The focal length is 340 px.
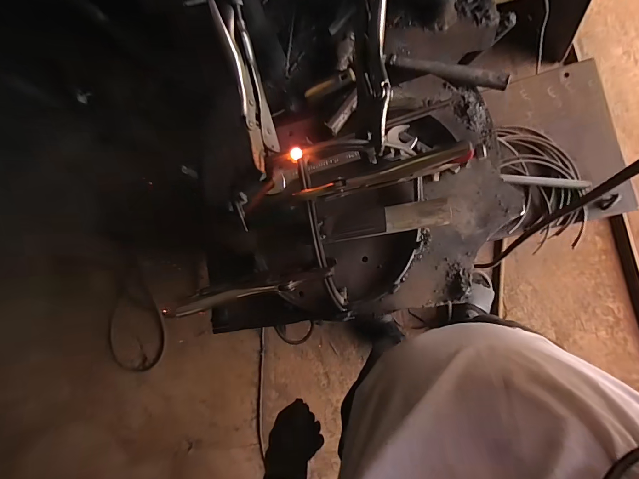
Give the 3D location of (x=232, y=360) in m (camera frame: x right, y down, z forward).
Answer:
(-0.326, 0.453, 1.286)

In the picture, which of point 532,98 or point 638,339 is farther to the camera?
point 638,339

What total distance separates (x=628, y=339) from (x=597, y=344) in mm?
86

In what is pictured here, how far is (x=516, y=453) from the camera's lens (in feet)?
0.709

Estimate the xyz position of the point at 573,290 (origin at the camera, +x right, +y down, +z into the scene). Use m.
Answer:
(0.821, 0.166, 1.107)

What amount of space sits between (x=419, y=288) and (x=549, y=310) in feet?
3.087

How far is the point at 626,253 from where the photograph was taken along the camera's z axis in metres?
1.056

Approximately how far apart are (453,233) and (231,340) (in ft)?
3.535

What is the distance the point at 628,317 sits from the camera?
1.061 meters

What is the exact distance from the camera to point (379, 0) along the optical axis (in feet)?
1.222

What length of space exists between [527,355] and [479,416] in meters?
0.084

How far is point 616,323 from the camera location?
107.0cm

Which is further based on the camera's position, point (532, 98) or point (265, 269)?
point (532, 98)

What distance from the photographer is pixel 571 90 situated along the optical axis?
2.245ft

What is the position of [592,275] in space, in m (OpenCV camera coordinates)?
(0.873, 0.114, 1.095)

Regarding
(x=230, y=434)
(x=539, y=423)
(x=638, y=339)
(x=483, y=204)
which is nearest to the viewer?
(x=539, y=423)

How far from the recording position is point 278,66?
1.595 ft

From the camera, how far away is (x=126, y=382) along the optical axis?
1320mm

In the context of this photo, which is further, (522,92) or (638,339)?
(638,339)

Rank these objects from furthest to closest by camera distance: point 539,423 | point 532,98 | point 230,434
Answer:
1. point 230,434
2. point 532,98
3. point 539,423

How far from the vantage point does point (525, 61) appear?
1.103 meters

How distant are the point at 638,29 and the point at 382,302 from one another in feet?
4.586

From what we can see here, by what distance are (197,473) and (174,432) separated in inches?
6.45
